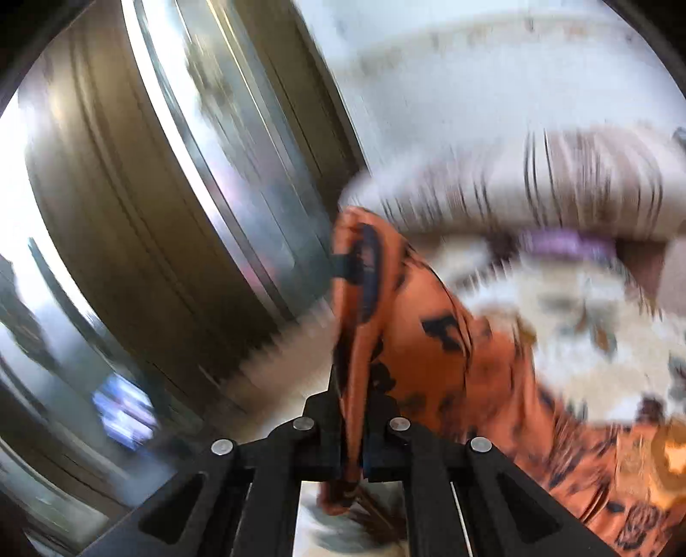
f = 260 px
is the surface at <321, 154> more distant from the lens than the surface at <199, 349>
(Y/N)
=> Y.
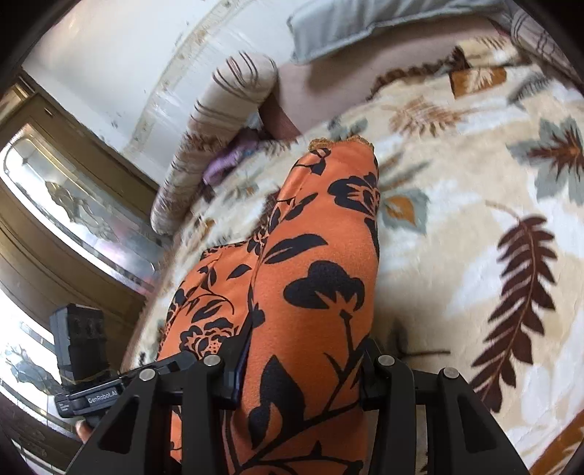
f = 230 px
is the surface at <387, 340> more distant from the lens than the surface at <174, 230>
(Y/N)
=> N.
